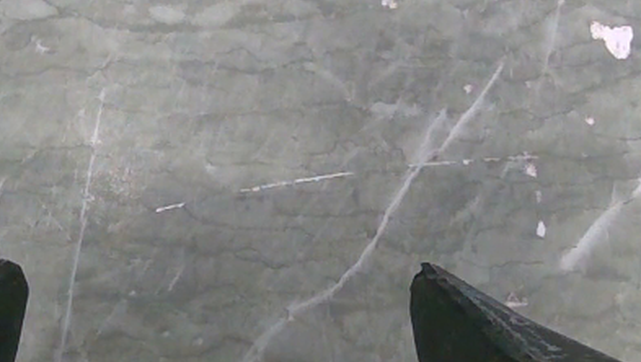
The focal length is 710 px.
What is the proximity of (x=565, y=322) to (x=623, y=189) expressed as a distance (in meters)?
0.04

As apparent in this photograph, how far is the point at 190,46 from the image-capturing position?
19.2 centimetres

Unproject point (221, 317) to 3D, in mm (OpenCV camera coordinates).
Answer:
(-24, 33, 170)

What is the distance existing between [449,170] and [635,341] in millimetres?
61

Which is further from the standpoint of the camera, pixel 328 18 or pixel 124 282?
pixel 328 18

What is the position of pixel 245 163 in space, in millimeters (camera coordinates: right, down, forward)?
(-20, -4, 183)

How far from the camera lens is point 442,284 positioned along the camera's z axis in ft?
0.43

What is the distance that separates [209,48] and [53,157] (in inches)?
2.04

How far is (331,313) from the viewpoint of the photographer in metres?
0.17

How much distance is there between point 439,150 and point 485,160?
0.040ft

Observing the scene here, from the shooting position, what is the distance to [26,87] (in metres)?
0.18

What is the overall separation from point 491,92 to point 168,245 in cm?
9.6

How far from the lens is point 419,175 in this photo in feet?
0.61

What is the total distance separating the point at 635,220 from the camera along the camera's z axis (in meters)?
0.19

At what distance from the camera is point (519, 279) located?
18.1 cm

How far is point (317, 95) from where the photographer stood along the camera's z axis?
7.53 inches

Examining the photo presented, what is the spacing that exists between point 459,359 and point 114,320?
0.09 meters

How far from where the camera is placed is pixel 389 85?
0.19 metres

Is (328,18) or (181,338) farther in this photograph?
(328,18)

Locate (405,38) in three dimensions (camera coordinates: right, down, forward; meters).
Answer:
(0.023, -0.040, 0.200)

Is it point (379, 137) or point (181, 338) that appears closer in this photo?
point (181, 338)
